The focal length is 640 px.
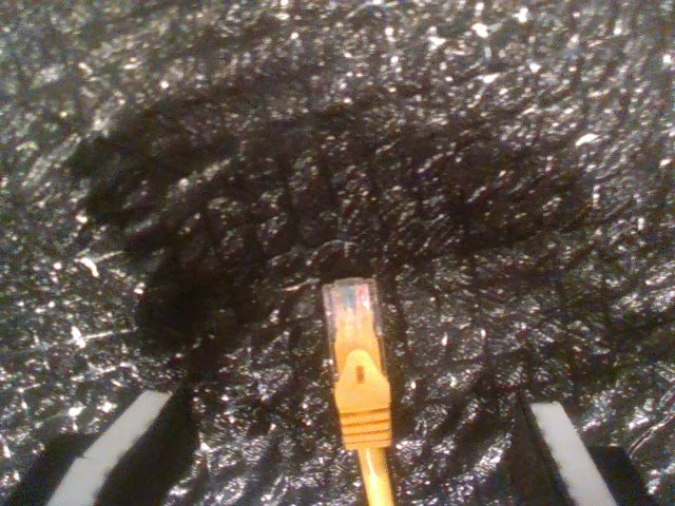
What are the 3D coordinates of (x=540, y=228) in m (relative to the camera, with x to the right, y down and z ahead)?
(0.042, -0.005, 0.140)

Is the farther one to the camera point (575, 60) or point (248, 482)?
point (248, 482)

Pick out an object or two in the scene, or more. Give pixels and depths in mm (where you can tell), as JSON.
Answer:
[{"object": "black mat", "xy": [316, 136], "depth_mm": 133}, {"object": "cable", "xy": [355, 369]}]

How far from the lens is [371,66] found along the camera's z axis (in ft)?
0.424

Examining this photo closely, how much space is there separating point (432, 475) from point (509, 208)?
0.226ft

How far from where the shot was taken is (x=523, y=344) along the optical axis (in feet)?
0.487

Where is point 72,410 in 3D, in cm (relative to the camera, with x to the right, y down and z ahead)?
(-6.2, 3.6, 14.8)

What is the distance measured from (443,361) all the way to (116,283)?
0.247ft

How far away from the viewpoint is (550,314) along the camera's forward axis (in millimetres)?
146

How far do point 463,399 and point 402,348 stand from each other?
20 mm

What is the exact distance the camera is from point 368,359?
0.140m

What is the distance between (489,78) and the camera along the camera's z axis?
130mm

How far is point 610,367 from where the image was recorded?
150 mm

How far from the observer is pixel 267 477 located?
0.156 m

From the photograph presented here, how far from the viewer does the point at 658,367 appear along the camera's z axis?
0.490 feet

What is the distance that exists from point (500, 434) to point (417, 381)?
2.5 centimetres
